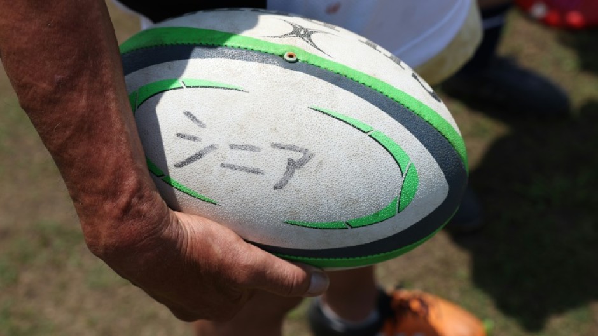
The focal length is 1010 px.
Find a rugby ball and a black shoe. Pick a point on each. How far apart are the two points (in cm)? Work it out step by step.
Rugby ball: pixel (293, 135), depth ≈ 78.7 cm
Black shoe: pixel (509, 89), depth ≈ 154.3 cm
Difference across the image ≈ 34.0 cm
Depth difference = 154.3 − 78.7 = 75.6 cm
Total distance = √(difference across the image² + depth difference²) = √(34.0² + 75.6²) = 82.9 cm
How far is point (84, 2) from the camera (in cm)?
72.5
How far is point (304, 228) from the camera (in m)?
0.808
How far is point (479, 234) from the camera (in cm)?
133.1
